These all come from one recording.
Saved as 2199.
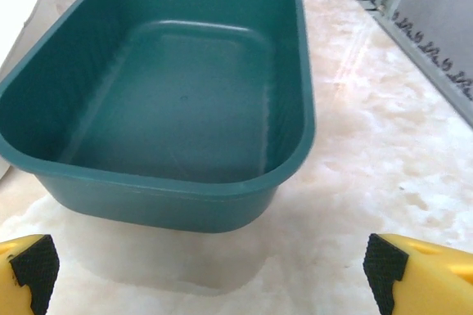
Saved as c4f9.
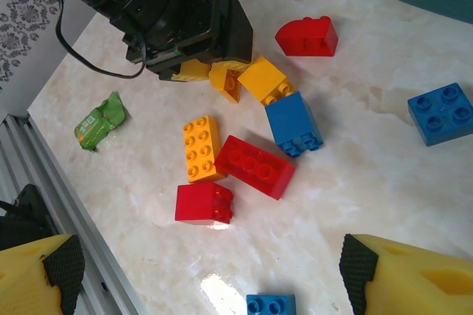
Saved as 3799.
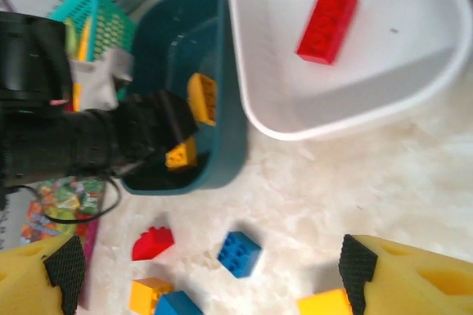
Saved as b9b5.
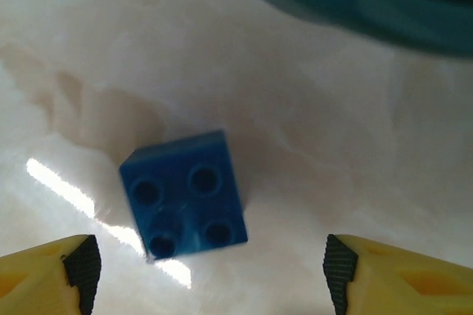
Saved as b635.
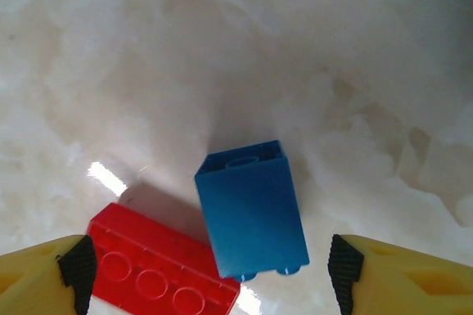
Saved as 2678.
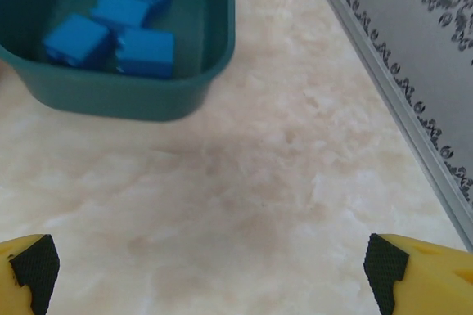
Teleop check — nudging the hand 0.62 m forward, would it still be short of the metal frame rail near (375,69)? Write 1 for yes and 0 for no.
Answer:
0
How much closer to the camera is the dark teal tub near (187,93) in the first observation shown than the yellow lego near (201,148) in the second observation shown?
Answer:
0.048 m
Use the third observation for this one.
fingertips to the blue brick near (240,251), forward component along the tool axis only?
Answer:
about 0.154 m
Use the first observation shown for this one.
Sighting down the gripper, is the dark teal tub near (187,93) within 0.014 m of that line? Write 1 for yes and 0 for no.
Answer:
0
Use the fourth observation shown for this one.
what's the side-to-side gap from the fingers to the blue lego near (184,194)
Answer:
0.008 m to the left
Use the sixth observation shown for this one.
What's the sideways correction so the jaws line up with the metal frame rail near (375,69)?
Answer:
0.191 m to the right
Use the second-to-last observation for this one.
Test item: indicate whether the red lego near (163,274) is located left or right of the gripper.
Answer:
left
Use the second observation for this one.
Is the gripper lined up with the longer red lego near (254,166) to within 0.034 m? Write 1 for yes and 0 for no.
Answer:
0
